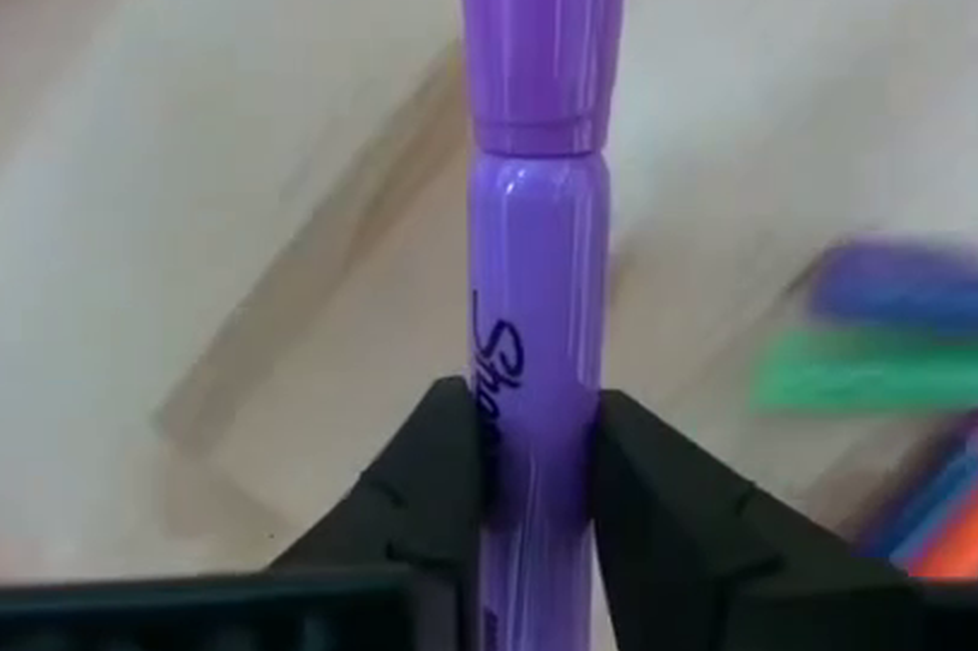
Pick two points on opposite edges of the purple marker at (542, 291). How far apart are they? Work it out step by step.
Actual size ≈ 1.5 cm
Opposite edges: (472, 291), (604, 291)
Apparent size = 604 − 472 = 132 px
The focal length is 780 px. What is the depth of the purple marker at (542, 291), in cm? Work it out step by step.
Distance = focal length × actual size / apparent size = 780 × 1.5 / 132 = 8.9 cm
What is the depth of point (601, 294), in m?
0.09
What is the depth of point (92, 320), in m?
0.13
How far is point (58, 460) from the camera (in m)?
0.14
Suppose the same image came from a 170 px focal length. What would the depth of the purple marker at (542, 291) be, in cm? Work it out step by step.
Distance = focal length × actual size / apparent size = 170 × 1.5 / 132 = 1.9 cm
